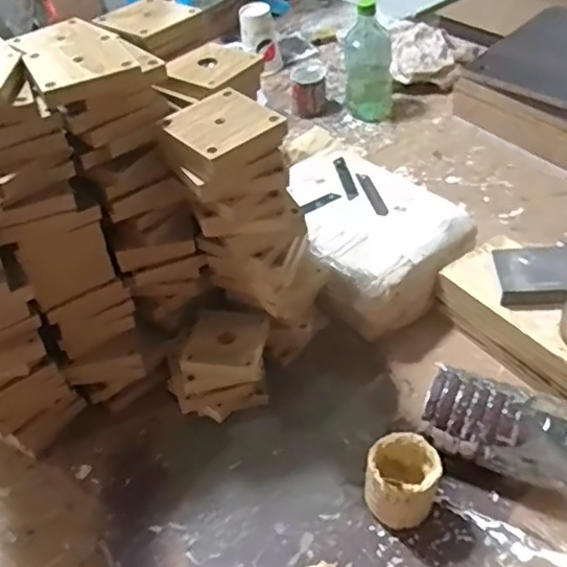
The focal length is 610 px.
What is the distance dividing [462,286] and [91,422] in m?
0.461

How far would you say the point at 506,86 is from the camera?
100.0cm

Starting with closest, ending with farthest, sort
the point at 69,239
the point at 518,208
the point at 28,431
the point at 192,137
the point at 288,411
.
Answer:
the point at 192,137 < the point at 69,239 < the point at 28,431 < the point at 288,411 < the point at 518,208

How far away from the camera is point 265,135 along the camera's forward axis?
515 mm

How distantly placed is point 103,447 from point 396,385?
0.341 metres

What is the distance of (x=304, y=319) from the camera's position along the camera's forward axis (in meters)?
0.724

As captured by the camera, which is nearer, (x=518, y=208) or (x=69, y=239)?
(x=69, y=239)

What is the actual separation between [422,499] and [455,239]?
0.341 meters

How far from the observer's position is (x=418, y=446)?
0.588m

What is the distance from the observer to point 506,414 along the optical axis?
0.592 m

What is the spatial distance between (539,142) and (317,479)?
0.659 metres

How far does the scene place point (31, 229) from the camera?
0.528m

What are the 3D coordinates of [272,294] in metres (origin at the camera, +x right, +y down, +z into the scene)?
(-0.013, 0.013, 0.653)

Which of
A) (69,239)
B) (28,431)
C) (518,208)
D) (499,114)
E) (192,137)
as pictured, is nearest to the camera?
(192,137)

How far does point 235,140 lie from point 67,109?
0.461 feet

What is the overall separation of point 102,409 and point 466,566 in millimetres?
417

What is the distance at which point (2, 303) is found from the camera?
51.3 centimetres

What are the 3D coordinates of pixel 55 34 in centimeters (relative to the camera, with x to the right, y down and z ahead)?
(-22.6, -24.6, 60.5)

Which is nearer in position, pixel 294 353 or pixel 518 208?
pixel 294 353

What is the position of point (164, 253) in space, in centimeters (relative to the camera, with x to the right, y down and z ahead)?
(-12.4, -3.1, 63.4)

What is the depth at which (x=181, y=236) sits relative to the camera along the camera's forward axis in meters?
0.652

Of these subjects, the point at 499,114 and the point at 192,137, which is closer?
the point at 192,137

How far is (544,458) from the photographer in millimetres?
575
